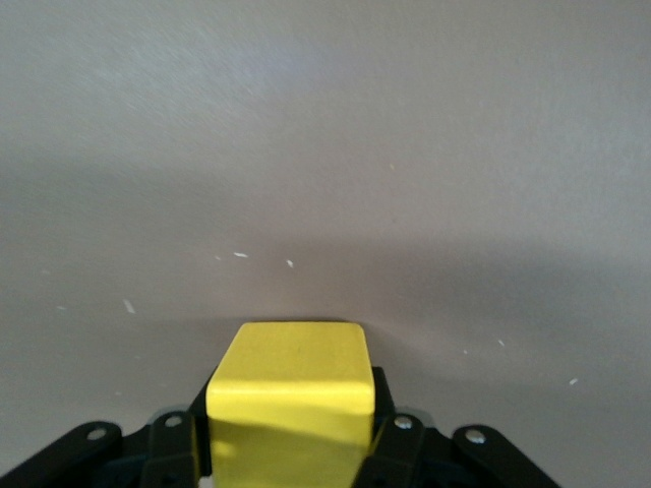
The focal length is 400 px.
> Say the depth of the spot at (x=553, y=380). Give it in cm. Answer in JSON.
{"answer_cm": 16.1}
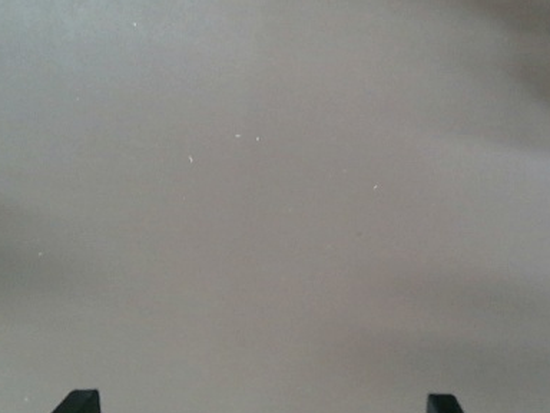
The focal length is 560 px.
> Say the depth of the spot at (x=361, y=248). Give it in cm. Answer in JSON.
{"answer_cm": 57.8}
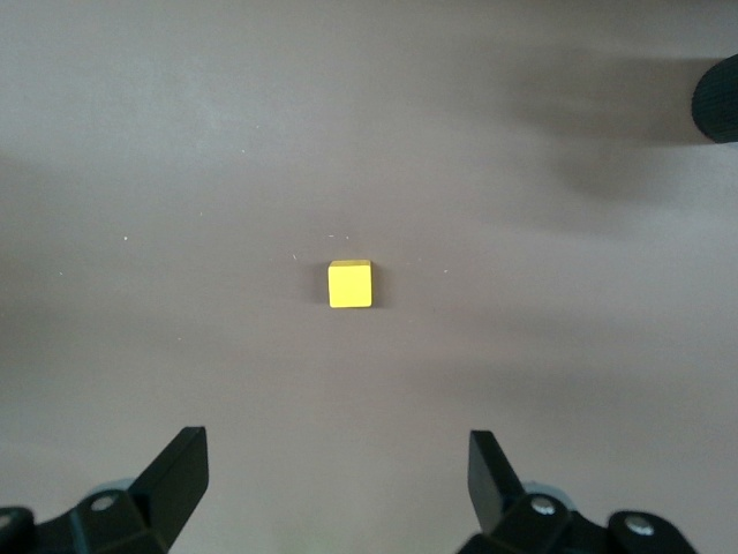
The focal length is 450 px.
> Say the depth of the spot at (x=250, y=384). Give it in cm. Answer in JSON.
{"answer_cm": 59.9}
